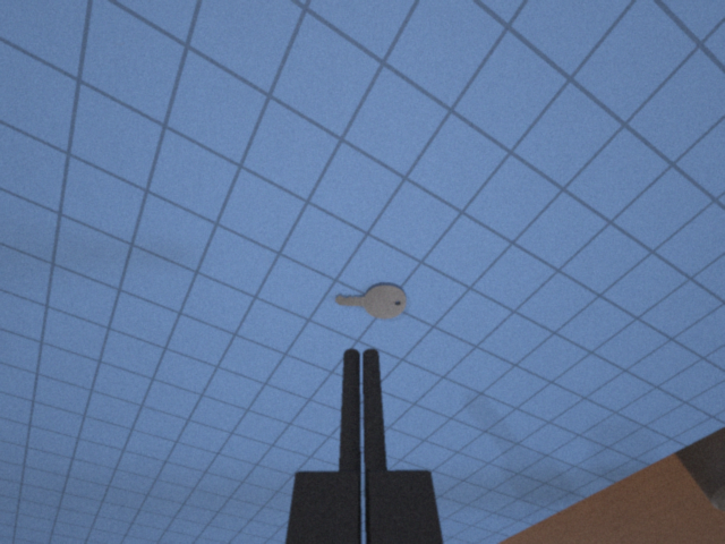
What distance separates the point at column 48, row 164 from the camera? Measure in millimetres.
187
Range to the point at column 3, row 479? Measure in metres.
0.364
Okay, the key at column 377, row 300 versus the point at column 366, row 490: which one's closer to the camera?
point at column 366, row 490
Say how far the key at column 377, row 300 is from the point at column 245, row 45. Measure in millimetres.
153
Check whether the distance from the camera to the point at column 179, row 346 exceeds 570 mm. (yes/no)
No.
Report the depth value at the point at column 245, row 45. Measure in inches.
6.2
